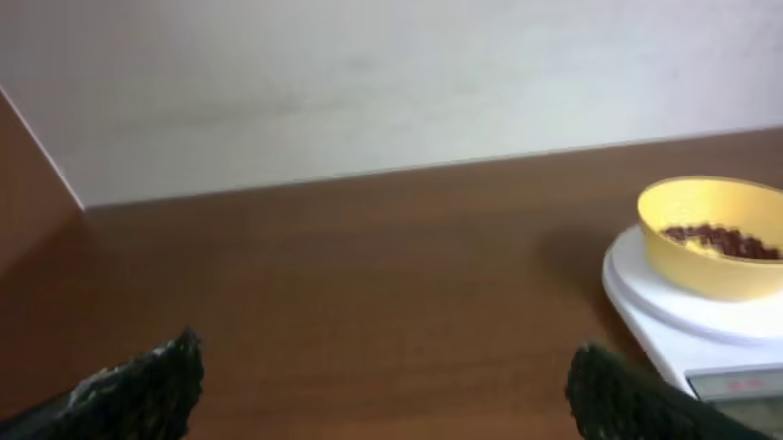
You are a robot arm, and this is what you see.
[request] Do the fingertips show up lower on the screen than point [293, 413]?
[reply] no
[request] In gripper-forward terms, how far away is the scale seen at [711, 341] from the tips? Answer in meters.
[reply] about 0.147 m
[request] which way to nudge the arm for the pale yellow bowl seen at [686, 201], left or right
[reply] right
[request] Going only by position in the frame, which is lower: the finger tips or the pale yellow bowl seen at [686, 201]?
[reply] the finger tips
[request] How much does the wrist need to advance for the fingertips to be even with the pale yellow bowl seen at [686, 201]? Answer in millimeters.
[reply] about 254 mm
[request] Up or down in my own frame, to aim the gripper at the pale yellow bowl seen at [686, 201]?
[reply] down
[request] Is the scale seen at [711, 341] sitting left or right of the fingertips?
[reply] right
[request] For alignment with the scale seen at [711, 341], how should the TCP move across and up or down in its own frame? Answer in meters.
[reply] right by 0.232 m, then down by 0.132 m
